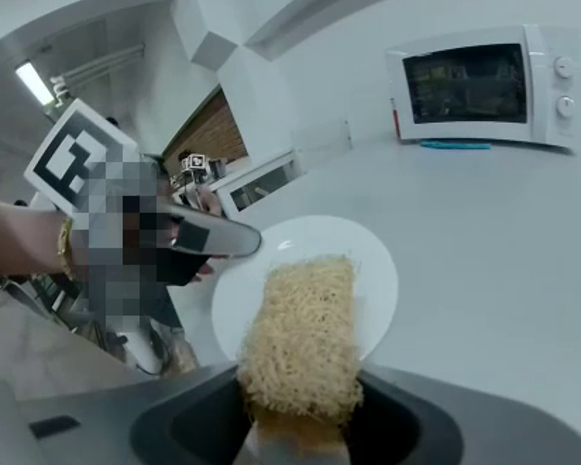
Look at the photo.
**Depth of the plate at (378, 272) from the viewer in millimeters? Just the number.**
158

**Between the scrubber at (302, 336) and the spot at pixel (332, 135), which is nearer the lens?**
scrubber at (302, 336)

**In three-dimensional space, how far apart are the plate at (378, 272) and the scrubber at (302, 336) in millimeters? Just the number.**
94

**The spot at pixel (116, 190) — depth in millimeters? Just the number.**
116

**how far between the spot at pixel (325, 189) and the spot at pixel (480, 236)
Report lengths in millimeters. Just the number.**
281

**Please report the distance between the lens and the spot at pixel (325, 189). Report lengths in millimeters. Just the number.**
406

